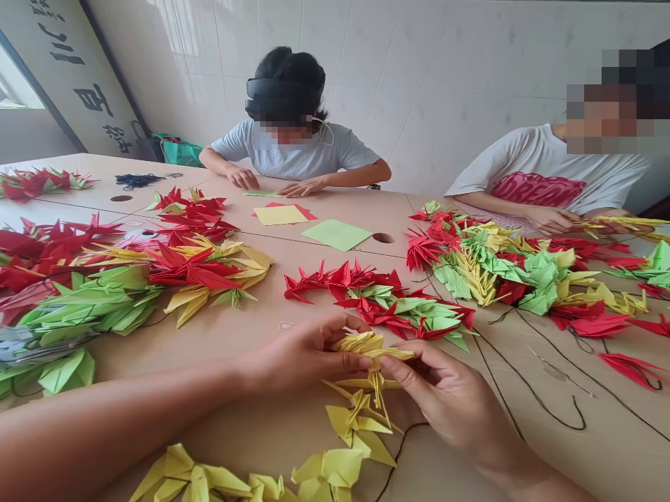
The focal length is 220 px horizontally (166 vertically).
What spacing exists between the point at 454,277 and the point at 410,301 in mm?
138

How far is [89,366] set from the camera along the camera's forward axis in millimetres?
188

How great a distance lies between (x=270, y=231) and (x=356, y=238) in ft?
0.663

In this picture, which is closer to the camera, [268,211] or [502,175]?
[268,211]

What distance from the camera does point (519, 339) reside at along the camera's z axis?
0.356m

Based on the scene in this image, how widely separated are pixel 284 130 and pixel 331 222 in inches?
14.93

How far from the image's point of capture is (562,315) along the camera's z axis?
418mm

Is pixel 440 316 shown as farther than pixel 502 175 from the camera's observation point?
No

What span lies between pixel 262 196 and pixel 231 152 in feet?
1.139

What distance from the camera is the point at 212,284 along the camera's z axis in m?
0.281

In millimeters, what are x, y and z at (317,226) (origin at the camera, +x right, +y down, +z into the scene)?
(-47, -82, 550)

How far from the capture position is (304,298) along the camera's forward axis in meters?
0.329

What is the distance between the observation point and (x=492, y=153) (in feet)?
2.742

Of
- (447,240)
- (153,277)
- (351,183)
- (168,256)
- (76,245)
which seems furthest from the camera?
(351,183)

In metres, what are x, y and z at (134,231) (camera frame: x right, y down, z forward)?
(-0.431, -0.057, 0.407)

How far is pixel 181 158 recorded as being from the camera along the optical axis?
156.7cm

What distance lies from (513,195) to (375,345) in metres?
0.986

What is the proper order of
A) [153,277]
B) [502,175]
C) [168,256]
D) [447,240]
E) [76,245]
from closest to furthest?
1. [153,277]
2. [168,256]
3. [76,245]
4. [447,240]
5. [502,175]

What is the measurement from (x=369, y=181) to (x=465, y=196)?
1.265ft

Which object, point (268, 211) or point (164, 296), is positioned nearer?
point (164, 296)

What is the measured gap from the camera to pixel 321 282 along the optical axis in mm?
349

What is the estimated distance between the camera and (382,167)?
791mm

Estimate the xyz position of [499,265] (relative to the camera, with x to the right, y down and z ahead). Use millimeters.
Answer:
(273, 33, 428)
